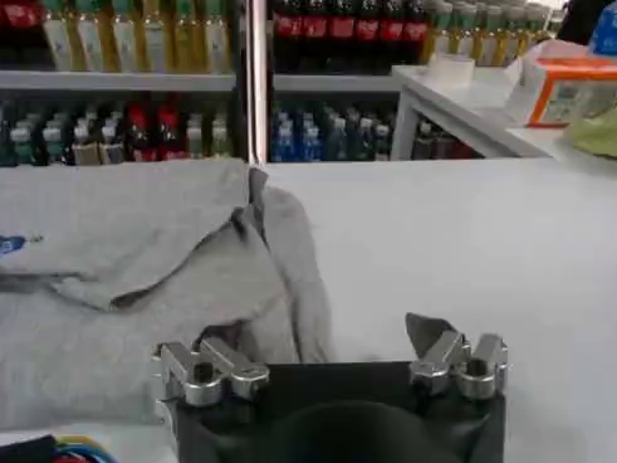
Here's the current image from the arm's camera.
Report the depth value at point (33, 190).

About 0.367 metres

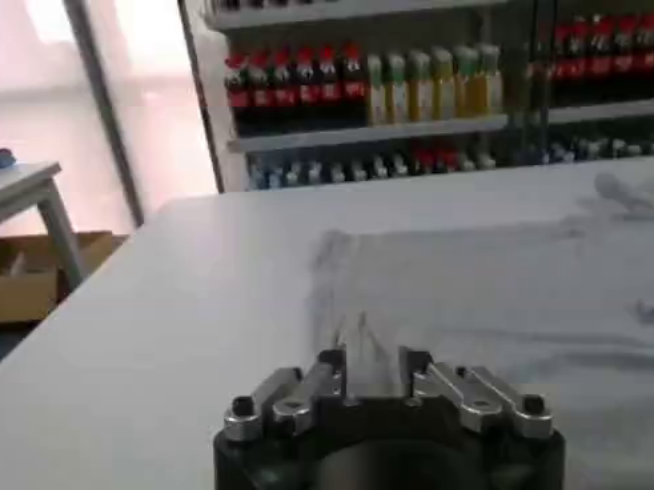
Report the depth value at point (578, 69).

About 1.315 metres

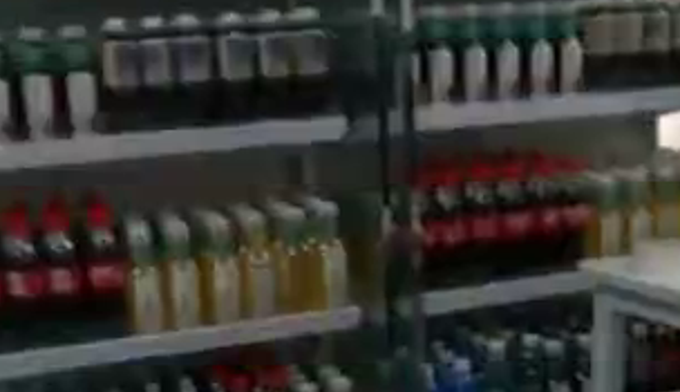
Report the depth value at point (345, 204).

About 1.468 metres

